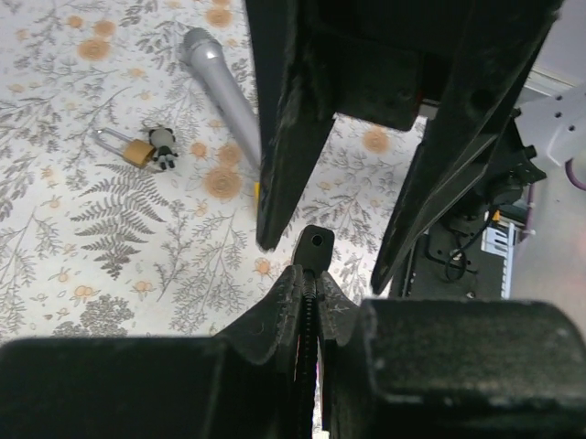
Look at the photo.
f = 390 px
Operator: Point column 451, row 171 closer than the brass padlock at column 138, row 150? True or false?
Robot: true
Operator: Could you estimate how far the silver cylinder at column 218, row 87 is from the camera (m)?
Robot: 0.515m, roughly.
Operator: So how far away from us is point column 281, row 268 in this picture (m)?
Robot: Point column 281, row 268 sits about 0.462m away.
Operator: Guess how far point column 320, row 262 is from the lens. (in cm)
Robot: Somewhere near 19.9cm.
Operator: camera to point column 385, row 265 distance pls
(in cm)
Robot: Somewhere near 14.6cm.
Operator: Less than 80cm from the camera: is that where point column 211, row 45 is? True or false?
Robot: true
